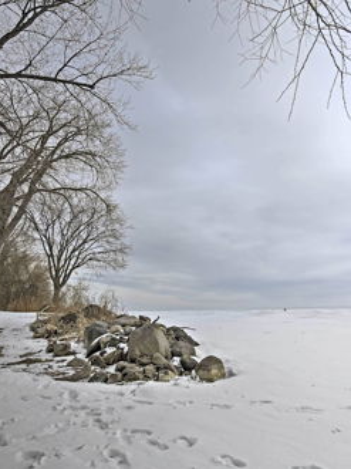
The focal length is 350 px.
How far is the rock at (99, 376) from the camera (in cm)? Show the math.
Endpoints: (88, 377), (108, 378)
Physical span ≈ 28.9 cm
Span in the image = √((108 - 88)² + (378 - 377)²) = 20 px
Depth = focal length · physical span / span in the image = 350 · 28.9 / 20 = 505.8 cm
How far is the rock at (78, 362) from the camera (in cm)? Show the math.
Endpoints: (66, 363), (88, 363)
Physical span ≈ 39.7 cm
Span in the image = 88 - 66 = 22 px
Depth = focal length · physical span / span in the image = 350 · 39.7 / 22 = 631.6 cm
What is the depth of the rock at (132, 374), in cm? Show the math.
Endpoints: (121, 374), (143, 374)
Physical span ≈ 34.1 cm
Span in the image = 143 - 121 = 22 px
Depth = focal length · physical span / span in the image = 350 · 34.1 / 22 = 542.5 cm
